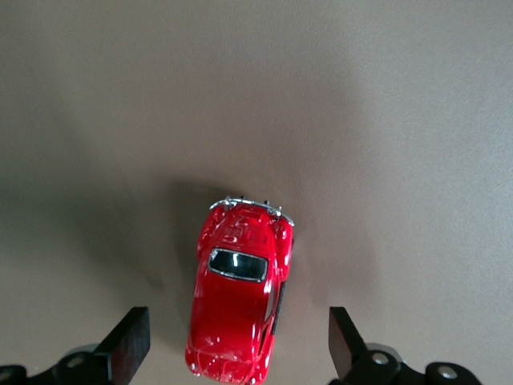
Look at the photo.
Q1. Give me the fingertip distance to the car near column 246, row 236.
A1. 5.2 cm from the fingertips.

